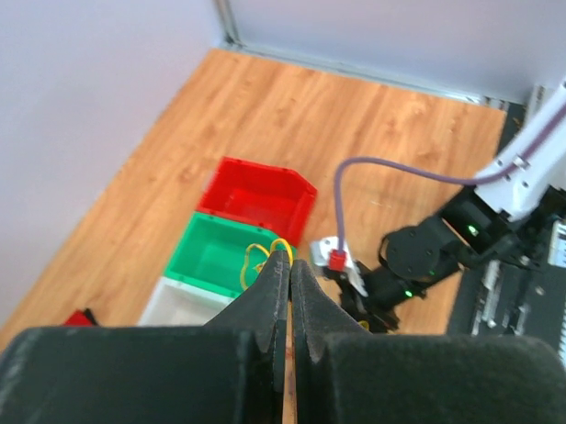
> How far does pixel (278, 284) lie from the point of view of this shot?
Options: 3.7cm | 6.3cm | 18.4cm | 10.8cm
10.8cm
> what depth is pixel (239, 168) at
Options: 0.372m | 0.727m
0.727m
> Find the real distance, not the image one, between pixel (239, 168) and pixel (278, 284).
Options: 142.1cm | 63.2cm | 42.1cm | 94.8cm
63.2cm
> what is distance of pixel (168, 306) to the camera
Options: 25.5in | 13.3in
25.5in
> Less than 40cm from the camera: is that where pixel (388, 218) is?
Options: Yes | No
No
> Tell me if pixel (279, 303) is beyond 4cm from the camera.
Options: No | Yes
Yes
